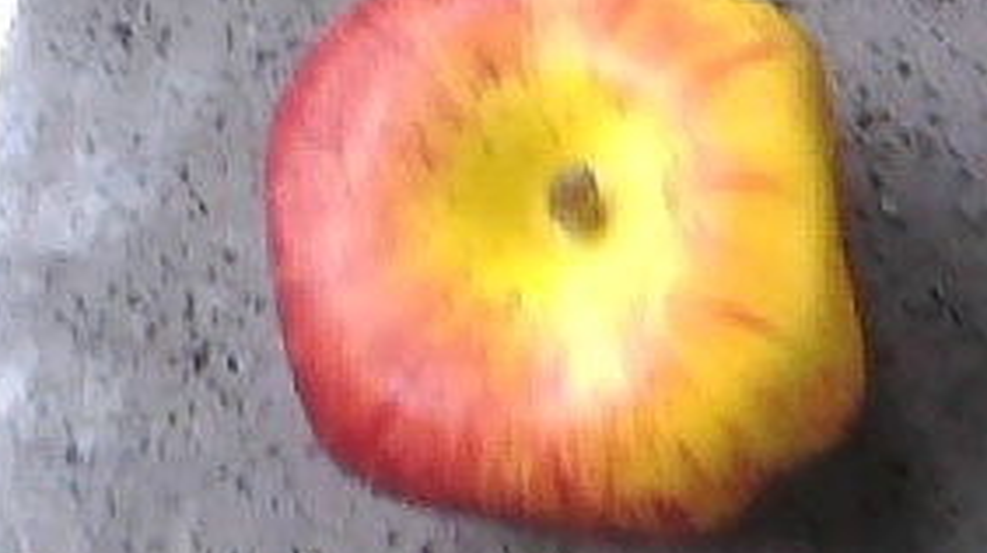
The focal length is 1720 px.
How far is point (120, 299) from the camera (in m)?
0.248
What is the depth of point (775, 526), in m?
0.238
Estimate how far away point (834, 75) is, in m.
0.253
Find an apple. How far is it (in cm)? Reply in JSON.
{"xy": [565, 278], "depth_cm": 18.2}
